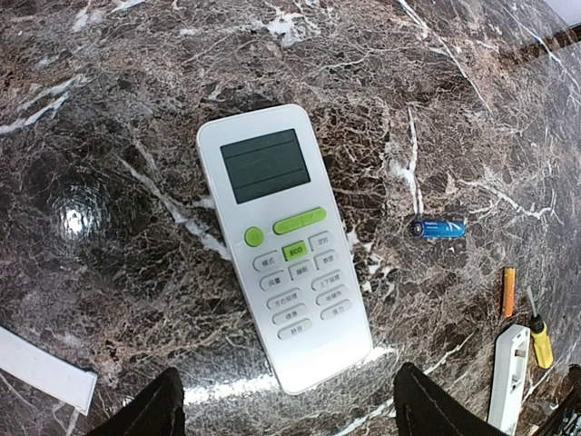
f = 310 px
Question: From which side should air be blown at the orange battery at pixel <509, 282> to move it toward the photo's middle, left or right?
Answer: Right

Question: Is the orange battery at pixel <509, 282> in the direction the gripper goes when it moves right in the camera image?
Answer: Yes

